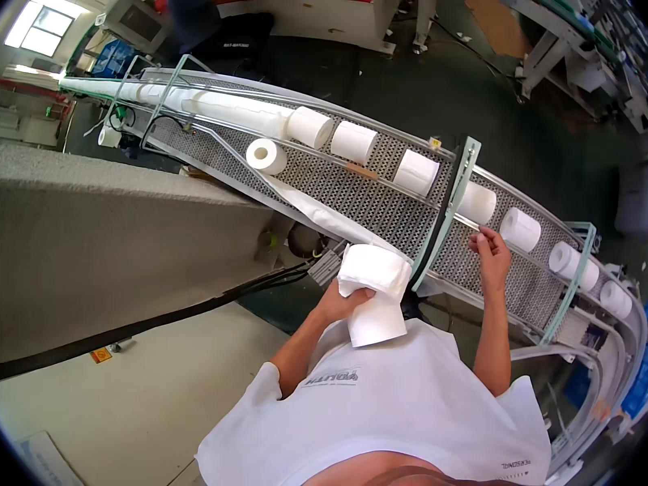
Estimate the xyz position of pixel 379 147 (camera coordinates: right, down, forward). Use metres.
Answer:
(0.177, -0.300, 0.736)

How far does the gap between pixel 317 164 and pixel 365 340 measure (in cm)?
58.2

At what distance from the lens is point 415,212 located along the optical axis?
73.9 cm

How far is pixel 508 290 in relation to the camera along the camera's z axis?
2.242ft

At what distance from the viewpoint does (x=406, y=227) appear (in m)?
0.748

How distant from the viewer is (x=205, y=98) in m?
0.768

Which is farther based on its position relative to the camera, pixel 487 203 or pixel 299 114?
pixel 299 114

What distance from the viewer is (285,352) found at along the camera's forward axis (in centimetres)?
43.6

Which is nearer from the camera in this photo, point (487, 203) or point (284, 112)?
point (487, 203)

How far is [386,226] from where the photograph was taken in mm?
764

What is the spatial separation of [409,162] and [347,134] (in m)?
0.190

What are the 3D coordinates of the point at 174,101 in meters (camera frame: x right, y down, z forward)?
(-0.644, -0.594, 0.797)

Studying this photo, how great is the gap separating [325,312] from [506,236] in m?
0.589

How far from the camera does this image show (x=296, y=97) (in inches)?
30.51

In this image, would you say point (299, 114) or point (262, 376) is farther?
point (299, 114)

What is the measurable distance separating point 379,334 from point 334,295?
10.5cm

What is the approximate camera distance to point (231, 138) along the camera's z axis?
34.22 inches

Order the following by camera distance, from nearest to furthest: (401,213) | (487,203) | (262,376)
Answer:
(262,376) < (487,203) < (401,213)

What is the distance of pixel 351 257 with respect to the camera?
38.4 cm

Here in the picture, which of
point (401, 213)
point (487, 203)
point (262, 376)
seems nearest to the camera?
point (262, 376)

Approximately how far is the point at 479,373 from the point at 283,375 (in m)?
0.383

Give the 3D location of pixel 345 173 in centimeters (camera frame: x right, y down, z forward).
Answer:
(7.0, -22.0, 77.4)

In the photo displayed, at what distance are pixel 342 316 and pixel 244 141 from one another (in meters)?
0.753
